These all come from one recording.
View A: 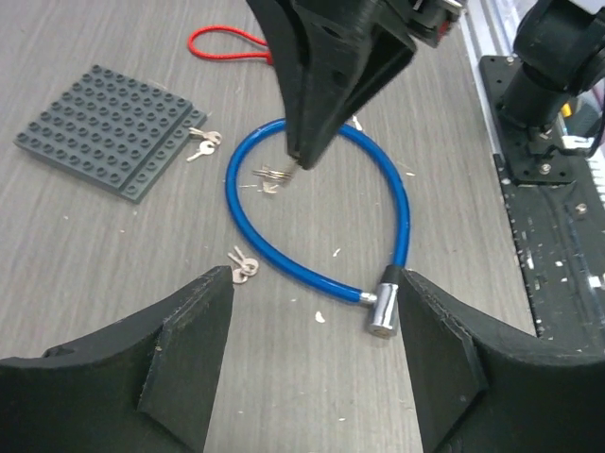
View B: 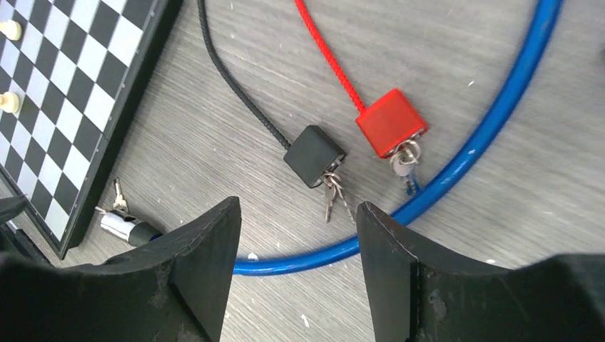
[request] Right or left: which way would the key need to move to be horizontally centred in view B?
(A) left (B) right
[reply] B
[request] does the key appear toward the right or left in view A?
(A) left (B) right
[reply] A
